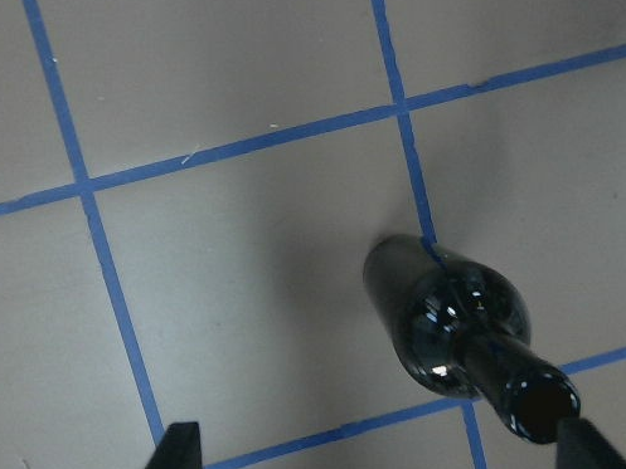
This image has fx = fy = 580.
- Find the distance between the point at 100,384 and the camera. Measure in cm. A rough figure will do. Don't use digits.
- Forty-five centimetres.
- Quick one: depth of the point at 263,351 (cm)? A rough figure will do. Don't use digits.
- Forty-six centimetres.
- If you stretched a string from the point at 76,356 straight to the point at 572,463, how long would it be (cm)? A rough figure will do. Don't use digits.
- Forty centimetres.
- How far off is the point at 572,463 from whoever took this picture (cm)? A rough figure will do. Don't use digits.
- Fourteen centimetres.
- Say the depth of the point at 353,154. Measure in cm. A rough figure will do. Don't use digits.
- Forty-four centimetres.
- camera to the point at 81,467 distance pls
Measure in cm. A rough figure will do. Don't use digits.
- Forty-six centimetres.
- camera to the point at 76,356 distance pls
Measure in cm. A rough figure will do. Don't use digits.
- Forty-five centimetres.
